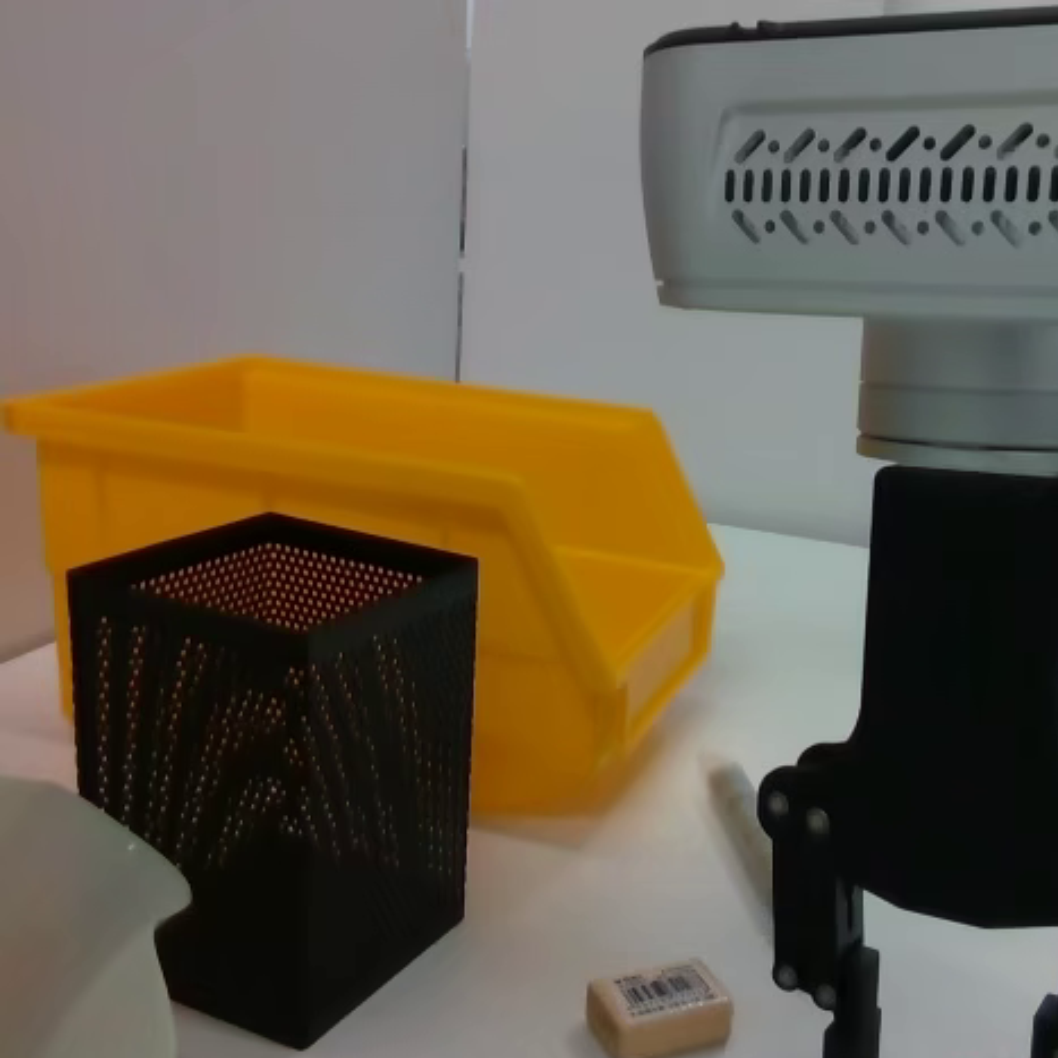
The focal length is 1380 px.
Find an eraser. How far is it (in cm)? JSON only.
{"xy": [660, 1011], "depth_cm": 34.4}
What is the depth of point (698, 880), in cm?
43.2
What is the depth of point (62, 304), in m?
0.554
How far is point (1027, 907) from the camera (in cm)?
24.2
